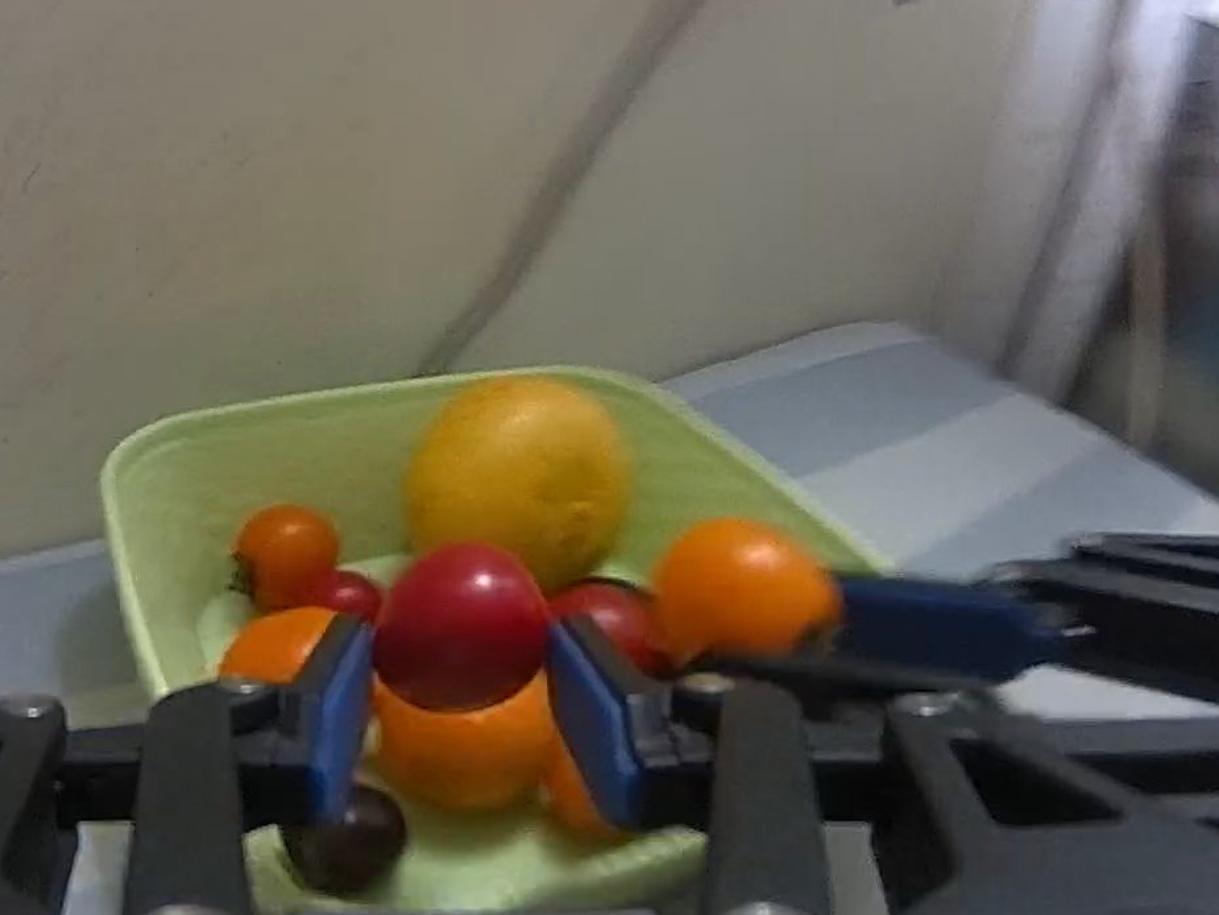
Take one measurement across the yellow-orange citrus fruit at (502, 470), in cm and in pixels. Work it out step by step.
True size ~ 6.1 cm
Opposite edges: (415, 447), (631, 506)
Size in pixels = sqrt((631 - 415)**2 + (506 - 447)**2) = 224 px
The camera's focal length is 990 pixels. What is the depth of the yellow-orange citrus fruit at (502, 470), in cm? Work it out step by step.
Distance from the camera = focal length * true size / size in pixels = 990 * 6.1 / 224 = 27.0 cm
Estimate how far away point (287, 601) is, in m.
0.254
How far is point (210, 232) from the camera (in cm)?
27.1
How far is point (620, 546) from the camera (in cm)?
30.0
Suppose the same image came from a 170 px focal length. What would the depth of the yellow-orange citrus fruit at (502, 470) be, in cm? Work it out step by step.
Distance from the camera = focal length * true size / size in pixels = 170 * 6.1 / 224 = 4.6 cm
